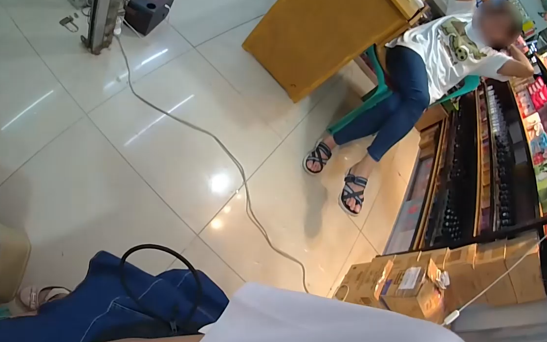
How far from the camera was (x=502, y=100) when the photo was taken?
1.89 meters

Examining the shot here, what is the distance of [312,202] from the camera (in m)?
1.35

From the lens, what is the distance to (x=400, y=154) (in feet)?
6.34

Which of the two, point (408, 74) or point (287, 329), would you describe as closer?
point (287, 329)

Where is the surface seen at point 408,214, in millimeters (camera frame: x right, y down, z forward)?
(788, 240, 1614)

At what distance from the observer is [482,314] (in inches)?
39.80

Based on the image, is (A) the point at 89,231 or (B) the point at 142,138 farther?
(B) the point at 142,138

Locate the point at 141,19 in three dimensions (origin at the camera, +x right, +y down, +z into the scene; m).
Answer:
(-0.530, -0.641, 1.048)

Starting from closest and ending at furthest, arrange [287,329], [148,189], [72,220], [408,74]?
[287,329], [72,220], [148,189], [408,74]

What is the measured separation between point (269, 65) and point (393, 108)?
66.3 cm

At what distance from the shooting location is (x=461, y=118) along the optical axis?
1.98 meters

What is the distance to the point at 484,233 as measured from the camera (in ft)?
3.39

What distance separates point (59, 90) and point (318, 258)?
1241mm

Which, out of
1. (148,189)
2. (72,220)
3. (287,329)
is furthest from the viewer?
(148,189)

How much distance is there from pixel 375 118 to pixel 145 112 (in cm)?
93.1

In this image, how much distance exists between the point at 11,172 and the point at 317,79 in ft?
4.37

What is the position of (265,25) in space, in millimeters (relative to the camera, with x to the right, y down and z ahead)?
(-22, -676, 1278)

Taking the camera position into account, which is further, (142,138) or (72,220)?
(142,138)

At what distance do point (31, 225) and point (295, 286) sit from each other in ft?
3.31

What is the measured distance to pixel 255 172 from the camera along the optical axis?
1222mm

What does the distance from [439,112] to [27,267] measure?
2.51m

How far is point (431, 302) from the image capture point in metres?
0.96

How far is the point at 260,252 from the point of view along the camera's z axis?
111.1 centimetres
